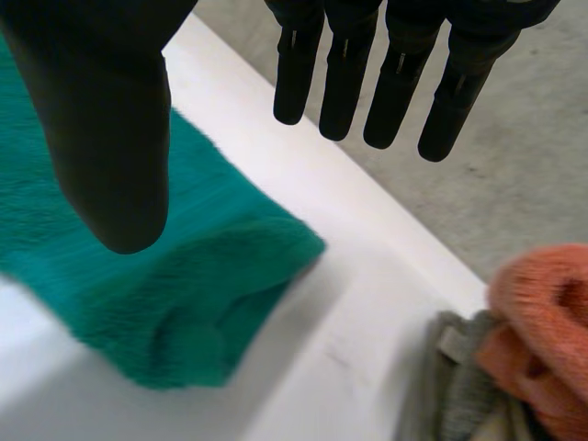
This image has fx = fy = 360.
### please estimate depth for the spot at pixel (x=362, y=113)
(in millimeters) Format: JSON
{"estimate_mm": 571}

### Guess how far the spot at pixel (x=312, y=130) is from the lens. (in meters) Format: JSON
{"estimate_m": 0.559}

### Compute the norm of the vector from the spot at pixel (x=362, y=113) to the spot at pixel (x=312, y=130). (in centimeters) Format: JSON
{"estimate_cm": 8.6}

